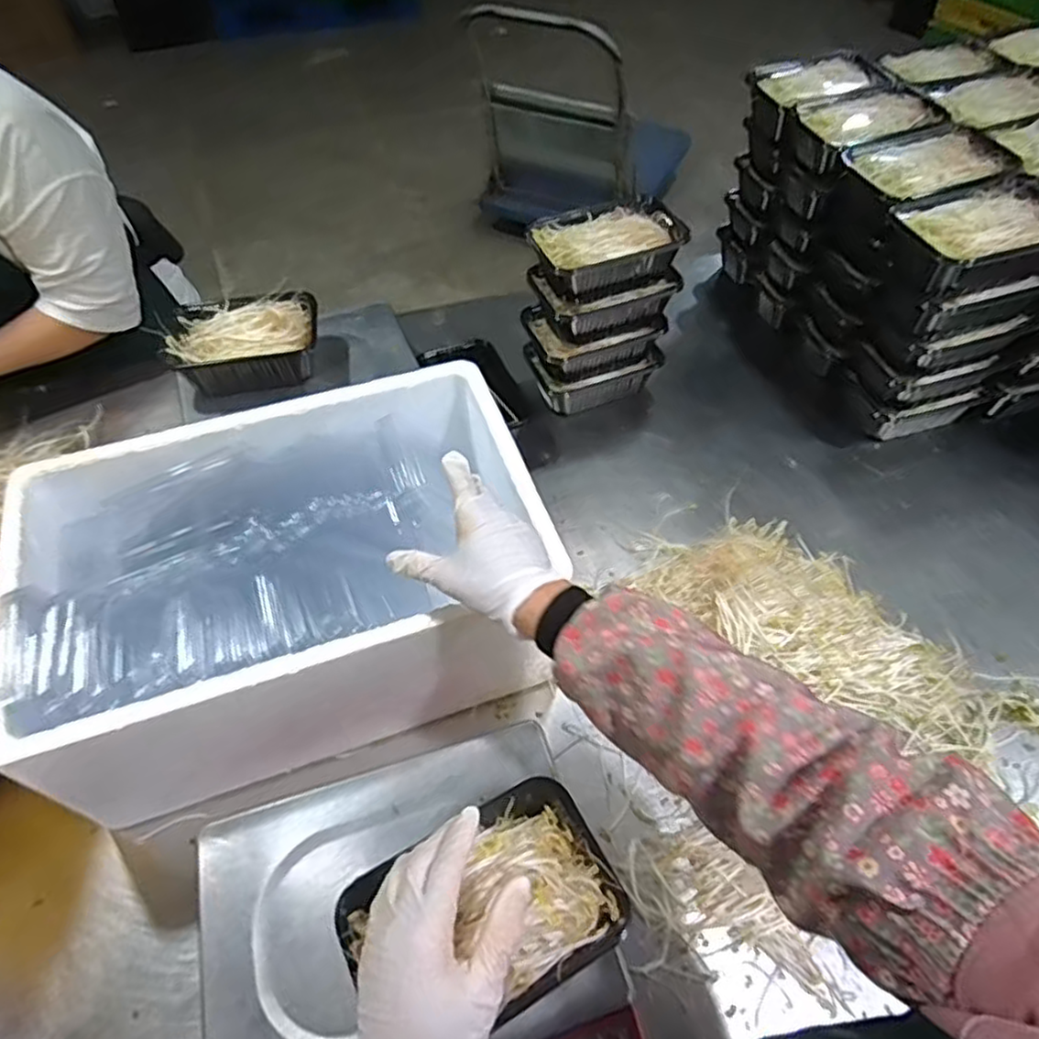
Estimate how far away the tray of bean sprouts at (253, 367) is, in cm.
85.4
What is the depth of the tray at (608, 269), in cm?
85.3
